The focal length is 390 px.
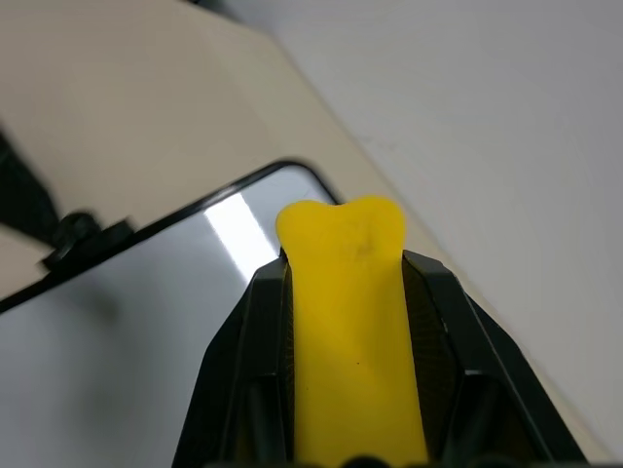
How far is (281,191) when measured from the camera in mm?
147

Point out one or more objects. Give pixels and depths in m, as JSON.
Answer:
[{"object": "eraser", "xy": [349, 293], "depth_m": 0.091}]

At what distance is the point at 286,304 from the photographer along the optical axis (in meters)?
0.082

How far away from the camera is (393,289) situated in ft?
0.303

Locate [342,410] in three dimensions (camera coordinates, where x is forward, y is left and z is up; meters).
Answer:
(0.077, -0.007, -0.036)

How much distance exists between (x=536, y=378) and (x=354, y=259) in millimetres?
46

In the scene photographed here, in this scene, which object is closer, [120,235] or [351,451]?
[351,451]

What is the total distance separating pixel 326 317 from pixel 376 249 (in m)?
0.022

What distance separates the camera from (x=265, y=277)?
0.087m

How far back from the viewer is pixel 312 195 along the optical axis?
0.487 ft

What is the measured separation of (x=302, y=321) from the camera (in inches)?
3.49

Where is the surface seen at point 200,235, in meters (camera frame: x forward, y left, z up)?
(0.138, 0.038, -0.001)

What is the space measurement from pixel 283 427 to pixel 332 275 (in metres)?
0.039

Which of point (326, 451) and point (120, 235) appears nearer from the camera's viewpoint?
point (326, 451)

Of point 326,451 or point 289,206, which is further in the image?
point 289,206

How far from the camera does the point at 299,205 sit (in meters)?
0.104

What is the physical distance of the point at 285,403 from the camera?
0.063 meters

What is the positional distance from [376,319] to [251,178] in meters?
0.082
